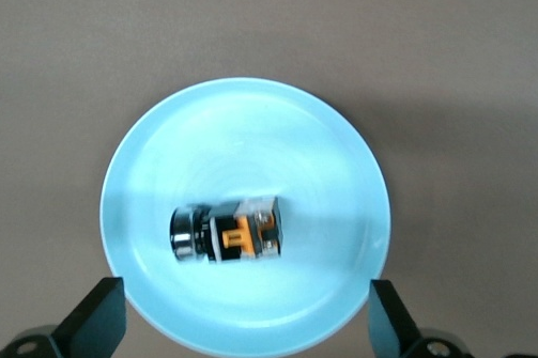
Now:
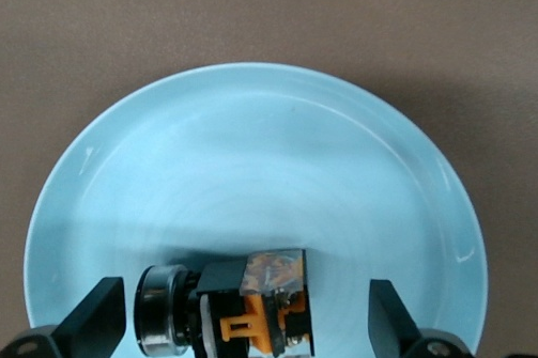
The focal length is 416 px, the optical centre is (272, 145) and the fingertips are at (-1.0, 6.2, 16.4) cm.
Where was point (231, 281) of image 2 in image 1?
[229, 211]
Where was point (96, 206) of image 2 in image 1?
[142, 172]
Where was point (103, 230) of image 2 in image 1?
[147, 187]
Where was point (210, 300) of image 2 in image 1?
[216, 220]
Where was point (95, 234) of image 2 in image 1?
[142, 190]
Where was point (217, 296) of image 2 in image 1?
[220, 219]
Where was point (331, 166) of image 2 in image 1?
[293, 142]
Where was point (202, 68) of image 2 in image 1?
[208, 82]
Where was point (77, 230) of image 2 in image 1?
[130, 188]
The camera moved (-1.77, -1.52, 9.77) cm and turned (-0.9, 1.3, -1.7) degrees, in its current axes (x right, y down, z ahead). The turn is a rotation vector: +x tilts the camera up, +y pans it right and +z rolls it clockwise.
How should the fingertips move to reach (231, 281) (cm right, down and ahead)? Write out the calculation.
Match in image 1: (229, 211)
Lens distortion: small
Corrected for the turn = (229, 211) rotated by (0.9, -1.3, 1.7) degrees = (218, 203)
Shift in y = 203 - 281 = -78 px
Pixels from centre = 203 - 145 = 58 px
Depth = (focal length × move down - pixels from centre × move ahead) / shift = (416 × (-1.52) - 58 × 9.77) / (-78) = (-632.32 - 566.66) / (-78) = -1198.98 / (-78) = 15.4 cm
Right of the camera = (x - centre x) × depth / focal length = (231 - 272) × 15.4 / 416 = -1.5 cm
Down from the camera = (y - centre y) × depth / focal length = (281 - 145) × 15.4 / 416 = 5.0 cm
From the fingertips = (right, down, depth) - fingertips = (-1.5, 5.0, 15.4) - (-1.0, 6.2, 16.4) = (-0.5, -1.2, -1.0) cm
Would the fingertips close on that exact spot? maybe
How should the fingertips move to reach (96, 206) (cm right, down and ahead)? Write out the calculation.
Match in image 1: (142, 172)
Lens distortion: small
Corrected for the turn = (142, 172) rotated by (0.9, -1.3, 1.7) degrees = (131, 162)
Shift in y = 162 - 206 = -44 px
Pixels from centre = 162 - 145 = 17 px
Depth = (focal length × move down - pixels from centre × move ahead) / shift = (416 × (-1.52) - 17 × 9.77) / (-44) = (-632.32 - 166.09) / (-44) = -798.41 / (-44) = 18.1 cm
Right of the camera = (x - centre x) × depth / focal length = (96 - 272) × 18.1 / 416 = -7.7 cm
Down from the camera = (y - centre y) × depth / focal length = (206 - 145) × 18.1 / 416 = 2.7 cm
From the fingertips = (right, down, depth) - fingertips = (-7.7, 2.7, 18.1) - (-1.0, 6.2, 16.4) = (-6.7, -3.5, 1.7) cm
Would the fingertips close on that exact spot? no
